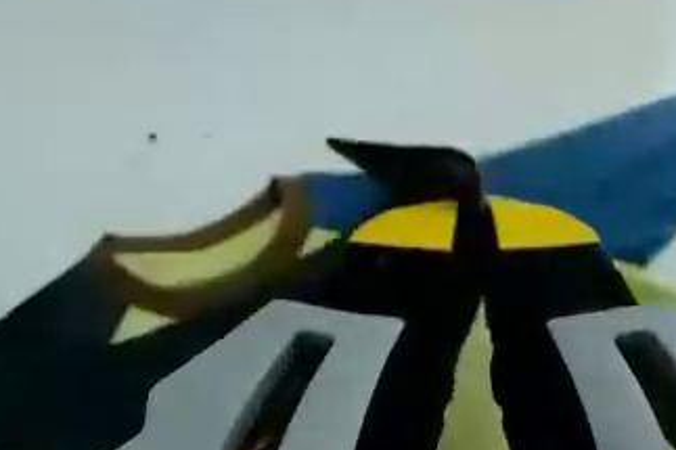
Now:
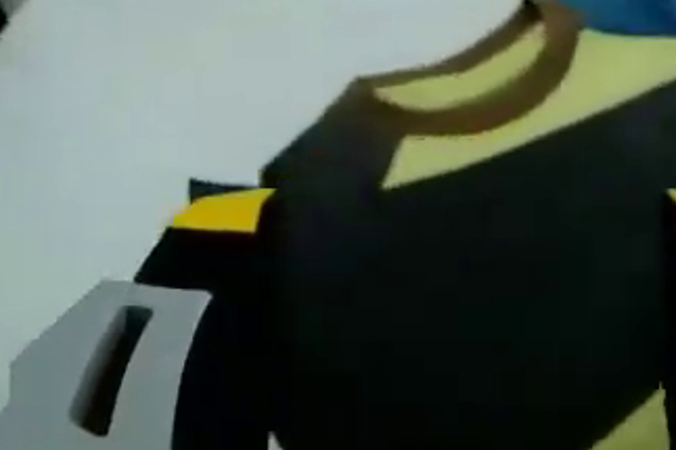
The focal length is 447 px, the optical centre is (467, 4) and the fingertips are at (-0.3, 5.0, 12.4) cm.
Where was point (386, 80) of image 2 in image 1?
[128, 245]
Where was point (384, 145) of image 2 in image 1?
[111, 311]
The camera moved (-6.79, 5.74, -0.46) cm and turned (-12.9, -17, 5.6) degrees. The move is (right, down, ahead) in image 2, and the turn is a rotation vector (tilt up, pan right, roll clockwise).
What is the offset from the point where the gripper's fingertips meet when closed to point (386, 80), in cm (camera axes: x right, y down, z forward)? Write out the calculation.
Match in image 1: (128, 245)
Lens distortion: too large to triangulate
Estimated depth ≈ 23.5 cm
Right of the camera ≈ -4.4 cm
Down from the camera ≈ 4.1 cm
Offset = (right, down, depth) - fingertips = (-4.4, 4.1, 23.5) - (-0.3, 5.0, 12.4) = (-4.1, -0.9, 11.1) cm
Between the fingers? no
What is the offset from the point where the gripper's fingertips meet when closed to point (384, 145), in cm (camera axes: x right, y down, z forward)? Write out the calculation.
Match in image 1: (111, 311)
Lens distortion: too large to triangulate
Estimated depth ≈ 19.6 cm
Right of the camera ≈ -3.8 cm
Down from the camera ≈ 6.5 cm
Offset = (right, down, depth) - fingertips = (-3.8, 6.5, 19.6) - (-0.3, 5.0, 12.4) = (-3.5, 1.5, 7.2) cm
Between the fingers? no
